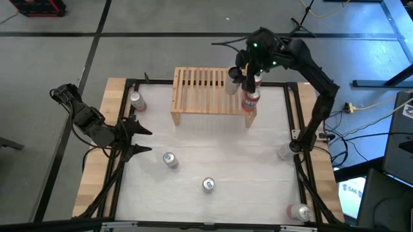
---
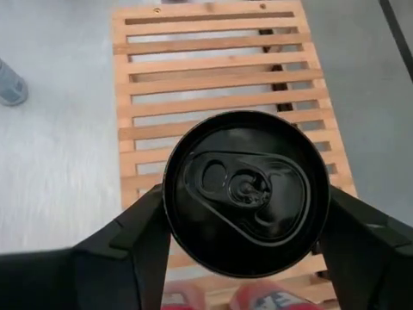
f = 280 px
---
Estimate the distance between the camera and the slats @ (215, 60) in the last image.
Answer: The slats @ (215, 60) in the last image lies at roughly 34.0 cm from the camera.
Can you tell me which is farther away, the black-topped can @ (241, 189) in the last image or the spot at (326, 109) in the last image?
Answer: Comparing the spot at (326, 109) in the last image and the black-topped can @ (241, 189) in the last image, the more distant object is the spot at (326, 109) in the last image.
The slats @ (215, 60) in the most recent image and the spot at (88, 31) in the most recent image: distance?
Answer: Between the slats @ (215, 60) in the most recent image and the spot at (88, 31) in the most recent image, the distance is 33.1 cm.
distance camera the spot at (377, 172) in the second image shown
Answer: The spot at (377, 172) in the second image shown has a depth from the camera of 130.5 cm.
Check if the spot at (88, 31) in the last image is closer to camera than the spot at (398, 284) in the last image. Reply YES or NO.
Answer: NO.
